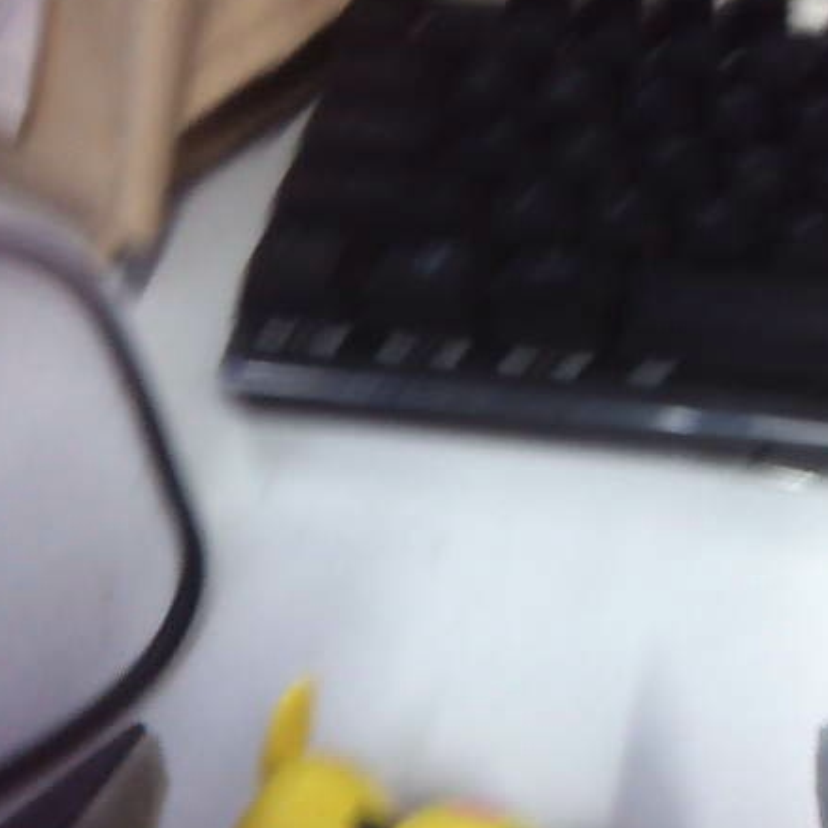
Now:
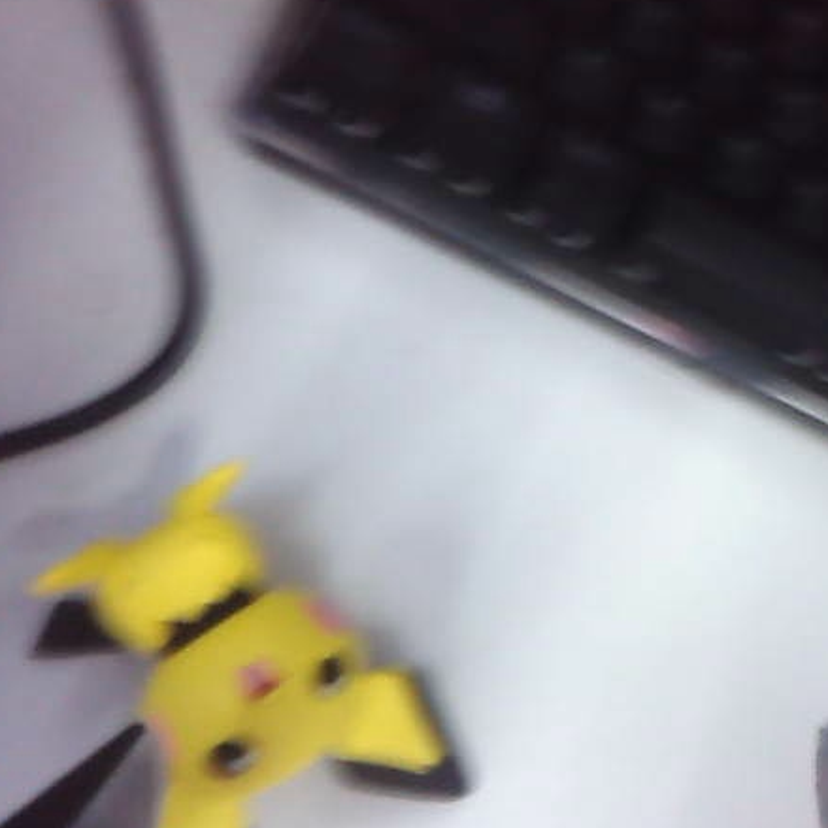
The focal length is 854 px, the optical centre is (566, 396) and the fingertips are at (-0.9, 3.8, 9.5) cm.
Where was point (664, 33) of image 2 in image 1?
[603, 148]
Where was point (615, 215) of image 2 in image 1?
[596, 318]
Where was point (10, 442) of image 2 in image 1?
[18, 768]
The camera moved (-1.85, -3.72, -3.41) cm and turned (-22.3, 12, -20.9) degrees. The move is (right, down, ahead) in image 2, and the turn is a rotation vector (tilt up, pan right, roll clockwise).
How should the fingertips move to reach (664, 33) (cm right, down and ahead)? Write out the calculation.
In image 1: (603, 148)
Lens distortion: small
With the camera's turn undone = (603, 148) rotated by (22.3, -12, 20.9) degrees = (589, -273)
Disparity in y = -273 − 33 = -306 px
Pixels from centre = -273 − 396 = -669 px
Depth = (focal length × move down − pixels from centre × move ahead) / disparity = (854 × (-3.72) − (-669) × (-3.41)) / (-306) = (-3176.88 − 2281.29) / (-306) = -5458.17 / (-306) = 17.8 cm
Right of the camera = (x − centre x) × depth / focal length = (664 − 566) × 17.8 / 854 = 2.0 cm
Down from the camera = (y − centre y) × depth / focal length = (33 − 396) × 17.8 / 854 = -7.6 cm
From the fingertips = (right, down, depth) − fingertips = (2.0, -7.6, 17.8) − (-0.9, 3.8, 9.5) = (2.9, -11.4, 8.3) cm
If I closed now, would that point be between the fingertips? no
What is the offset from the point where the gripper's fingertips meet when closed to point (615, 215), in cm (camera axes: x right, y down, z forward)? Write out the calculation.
In image 1: (596, 318)
Lens distortion: small
With the camera's turn undone = (596, 318) rotated by (22.3, -12, 20.9) degrees = (506, -61)
Disparity in y = -61 − 215 = -276 px
Pixels from centre = -61 − 396 = -457 px
Depth = (focal length × move down − pixels from centre × move ahead) / disparity = (854 × (-3.72) − (-457) × (-3.41)) / (-276) = (-3176.88 − 1558.37) / (-276) = -4735.25 / (-276) = 17.2 cm
Right of the camera = (x − centre x) × depth / focal length = (615 − 566) × 17.2 / 854 = 1.0 cm
Down from the camera = (y − centre y) × depth / focal length = (215 − 396) × 17.2 / 854 = -3.6 cm
From the fingertips = (right, down, depth) − fingertips = (1.0, -3.6, 17.2) − (-0.9, 3.8, 9.5) = (1.9, -7.4, 7.7) cm
If I closed now, would that point be between the fingertips? no
